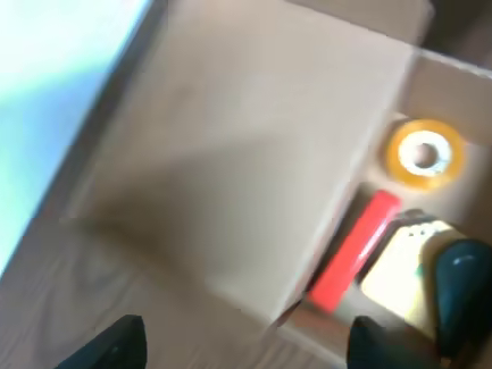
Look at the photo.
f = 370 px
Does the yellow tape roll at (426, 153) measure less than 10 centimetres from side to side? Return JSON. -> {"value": true}
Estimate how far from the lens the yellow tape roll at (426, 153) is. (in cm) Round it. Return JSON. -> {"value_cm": 30}
